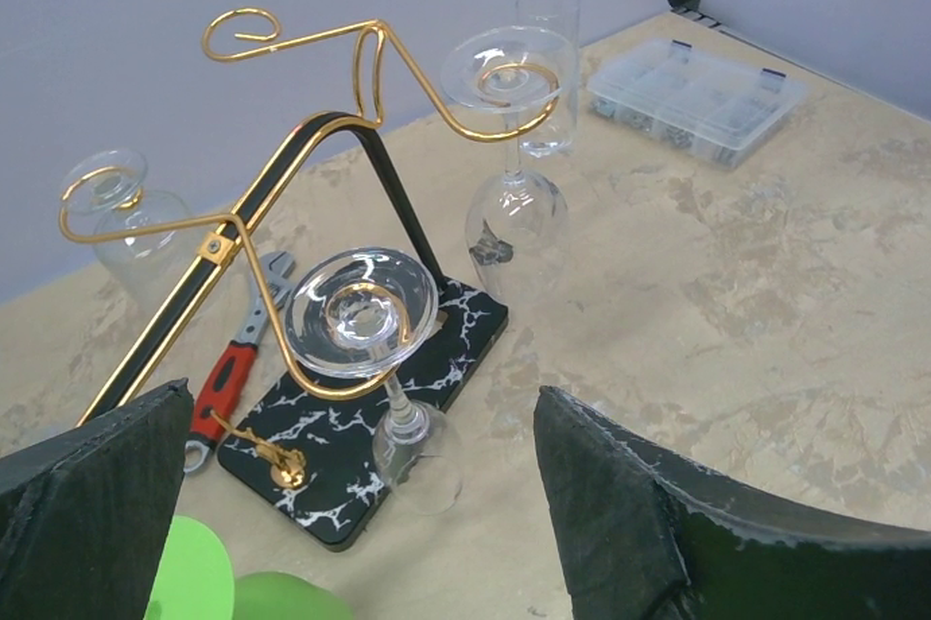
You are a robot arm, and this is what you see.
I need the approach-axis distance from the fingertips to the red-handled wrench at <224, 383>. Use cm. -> 21.7 cm.
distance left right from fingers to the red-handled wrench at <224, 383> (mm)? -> 147 mm left.
